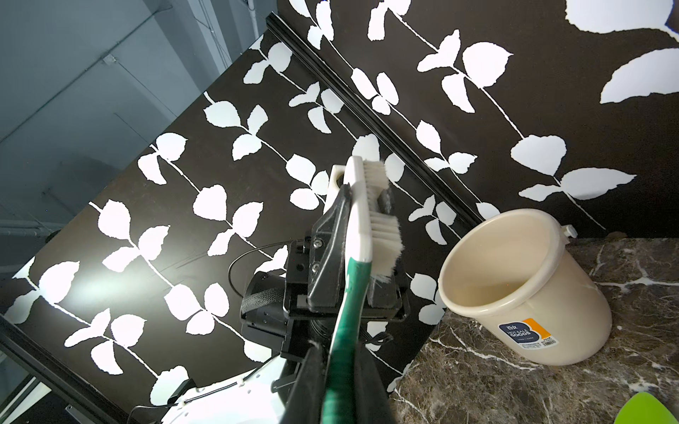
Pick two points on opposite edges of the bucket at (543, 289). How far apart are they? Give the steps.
Physical size ≈ 18.0 cm
Edges: (500, 339), (566, 236)
Size in pixels = √((566 − 500)² + (339 − 236)²) = 122 px
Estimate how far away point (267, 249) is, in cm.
67.8
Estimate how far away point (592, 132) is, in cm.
39.0
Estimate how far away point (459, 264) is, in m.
0.500
